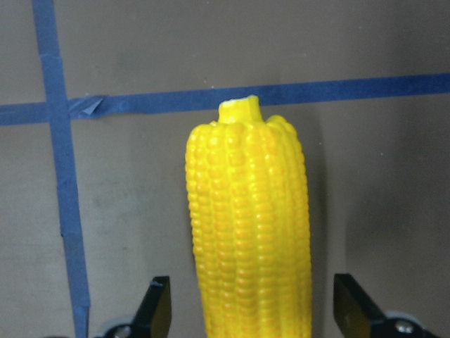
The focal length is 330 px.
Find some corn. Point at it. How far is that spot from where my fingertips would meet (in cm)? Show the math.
Where the fingertips would meet: at (250, 287), depth ≈ 16.0 cm
Corn: at (246, 176), depth ≈ 12.4 cm
Ahead = object depth - fingertip depth = 12.4 - 16.0 = -3.6 cm
Right of the fingertips ≈ -0.4 cm
Down from the fingertips ≈ -5.5 cm
Straight-line distance = √(ahead² + right² + down²) = √((-3.6)² + (-0.4)² + (-5.5)²) = 6.6 cm
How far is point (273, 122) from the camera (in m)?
0.132
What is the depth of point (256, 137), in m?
0.124
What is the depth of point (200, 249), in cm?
13.6
